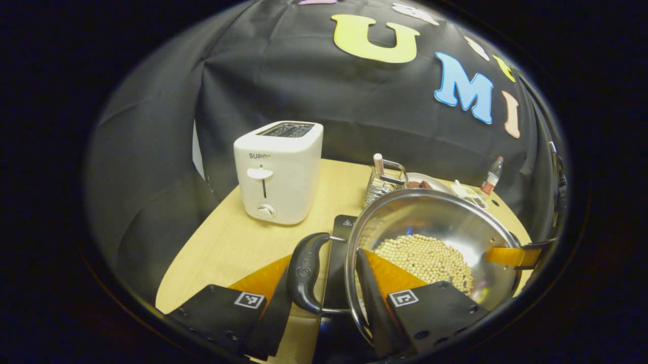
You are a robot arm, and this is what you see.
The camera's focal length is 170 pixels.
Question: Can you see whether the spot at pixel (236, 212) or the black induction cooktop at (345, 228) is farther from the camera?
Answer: The spot at pixel (236, 212).

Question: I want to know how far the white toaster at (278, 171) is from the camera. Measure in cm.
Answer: 24.1 cm.

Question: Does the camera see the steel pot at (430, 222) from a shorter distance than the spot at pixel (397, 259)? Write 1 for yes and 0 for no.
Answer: 0

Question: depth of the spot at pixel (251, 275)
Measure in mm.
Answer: 93 mm.

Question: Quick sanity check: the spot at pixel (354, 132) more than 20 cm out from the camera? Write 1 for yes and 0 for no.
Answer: 1

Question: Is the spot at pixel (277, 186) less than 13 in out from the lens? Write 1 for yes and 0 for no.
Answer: 1

